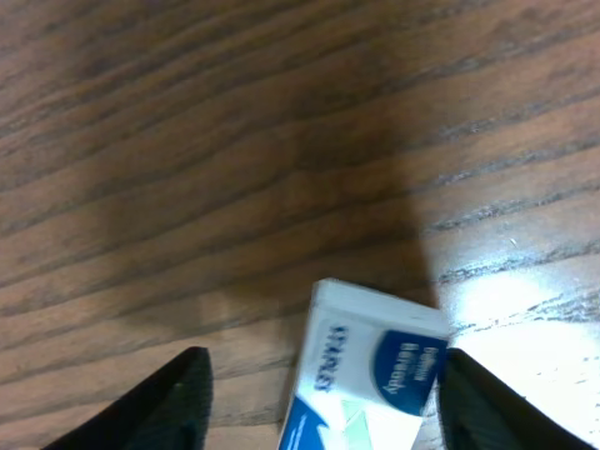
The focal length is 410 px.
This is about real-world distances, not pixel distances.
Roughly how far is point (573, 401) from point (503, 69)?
0.085 meters

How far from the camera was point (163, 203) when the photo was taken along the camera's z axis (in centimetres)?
9.9

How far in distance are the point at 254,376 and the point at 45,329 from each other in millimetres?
60

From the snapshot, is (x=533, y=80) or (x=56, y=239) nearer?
(x=533, y=80)

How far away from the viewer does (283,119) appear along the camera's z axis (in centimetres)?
9.0

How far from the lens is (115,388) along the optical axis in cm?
11.8

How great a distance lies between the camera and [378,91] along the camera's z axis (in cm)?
8.5

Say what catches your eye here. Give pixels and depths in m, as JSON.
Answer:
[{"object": "eraser", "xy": [369, 375], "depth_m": 0.086}]

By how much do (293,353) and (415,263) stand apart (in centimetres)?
4.0

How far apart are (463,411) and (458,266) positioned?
3.2 centimetres

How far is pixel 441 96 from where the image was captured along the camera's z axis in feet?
0.275

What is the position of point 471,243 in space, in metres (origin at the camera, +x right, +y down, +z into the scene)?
(0.040, 0.004, 0.092)

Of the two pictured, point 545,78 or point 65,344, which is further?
point 65,344

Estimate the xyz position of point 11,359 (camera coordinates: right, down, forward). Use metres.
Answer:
(-0.083, 0.039, 0.120)

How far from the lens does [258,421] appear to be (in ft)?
0.377

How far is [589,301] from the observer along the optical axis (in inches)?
3.63

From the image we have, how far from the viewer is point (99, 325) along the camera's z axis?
0.113 metres
